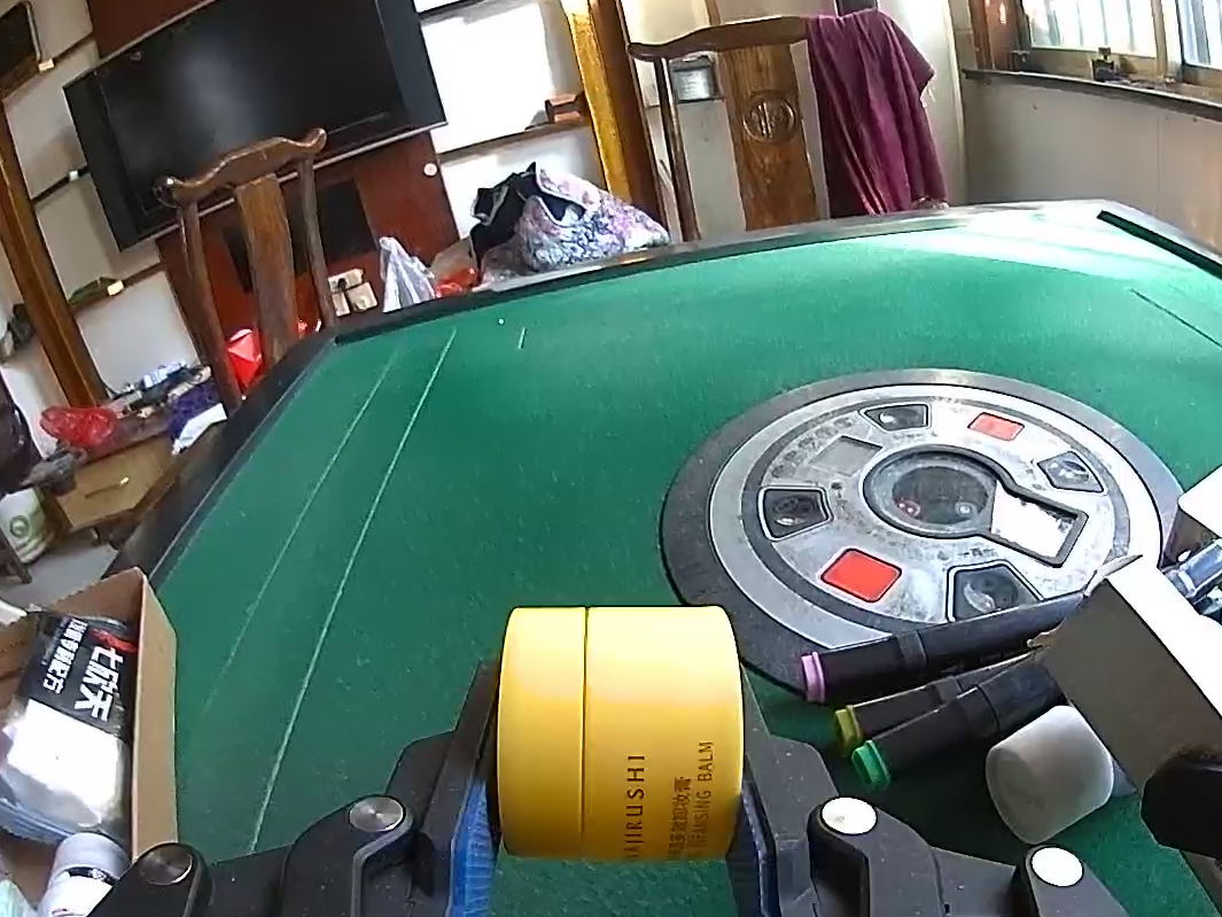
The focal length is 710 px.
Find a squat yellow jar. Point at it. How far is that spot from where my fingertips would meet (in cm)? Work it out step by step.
Where the fingertips would meet: pixel (605, 702), depth: about 13.1 cm
Squat yellow jar: pixel (622, 746), depth: about 8.5 cm
Forward = object depth - fingertip depth = 8.5 - 13.1 = -4.6 cm
Right of the fingertips: about 0.2 cm
Down from the fingertips: about -0.6 cm
Distance = sqrt(forward^2 + right^2 + down^2) = sqrt((-4.6)^2 + 0.2^2 + (-0.6)^2) = 4.6 cm
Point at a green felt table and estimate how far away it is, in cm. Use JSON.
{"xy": [433, 503], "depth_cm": 34.7}
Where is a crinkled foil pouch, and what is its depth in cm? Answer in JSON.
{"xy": [65, 738], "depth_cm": 17.7}
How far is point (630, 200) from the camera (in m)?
2.06
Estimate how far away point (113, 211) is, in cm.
182.7
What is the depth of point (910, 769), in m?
0.16
